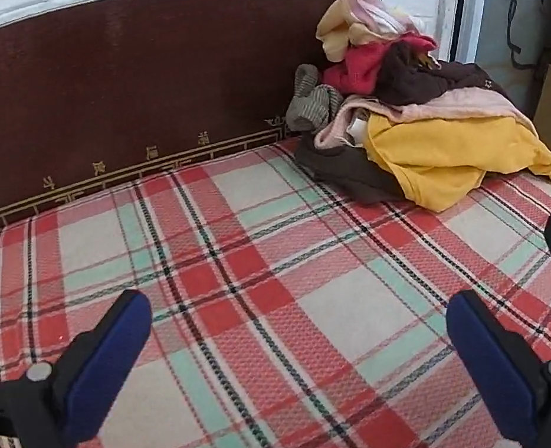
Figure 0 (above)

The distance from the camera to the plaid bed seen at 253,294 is 0.327 m.
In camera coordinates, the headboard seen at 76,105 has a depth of 0.397 m.
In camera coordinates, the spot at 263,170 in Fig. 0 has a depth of 0.465 m.
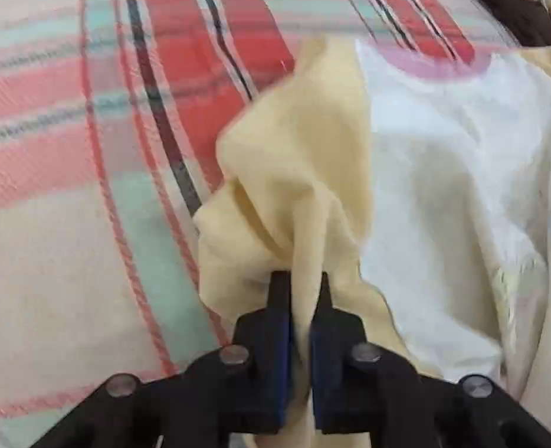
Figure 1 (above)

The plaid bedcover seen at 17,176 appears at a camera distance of 0.140 m.
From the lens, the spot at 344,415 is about 0.067 m away.
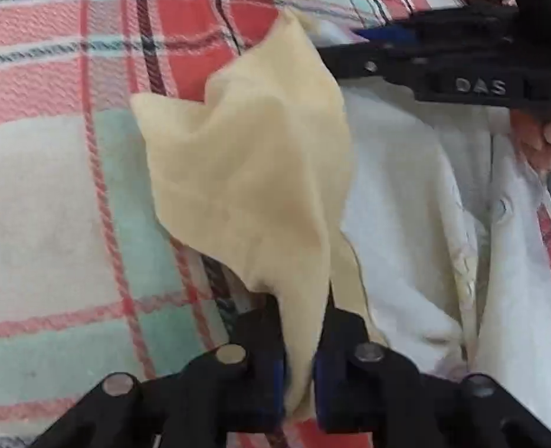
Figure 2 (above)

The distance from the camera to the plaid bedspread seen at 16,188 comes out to 0.123 m.
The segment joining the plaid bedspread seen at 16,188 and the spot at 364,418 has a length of 0.148 m.
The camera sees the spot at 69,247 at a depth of 0.126 m.
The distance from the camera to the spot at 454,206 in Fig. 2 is 0.162 m.
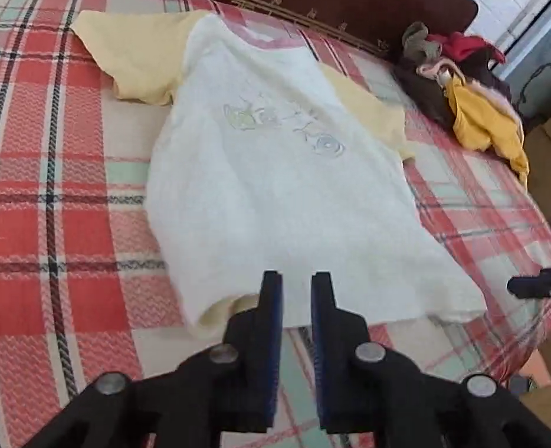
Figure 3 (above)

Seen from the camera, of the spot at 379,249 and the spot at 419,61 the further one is the spot at 419,61.
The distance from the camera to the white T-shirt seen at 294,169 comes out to 0.334 m.
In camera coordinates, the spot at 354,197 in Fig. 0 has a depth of 0.416 m.
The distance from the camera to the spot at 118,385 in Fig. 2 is 0.075 m.
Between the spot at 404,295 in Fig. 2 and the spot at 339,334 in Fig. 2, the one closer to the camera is the spot at 339,334 in Fig. 2.
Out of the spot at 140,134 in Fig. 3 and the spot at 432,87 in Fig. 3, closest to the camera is the spot at 140,134 in Fig. 3.
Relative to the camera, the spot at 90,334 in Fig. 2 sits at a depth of 0.117 m.
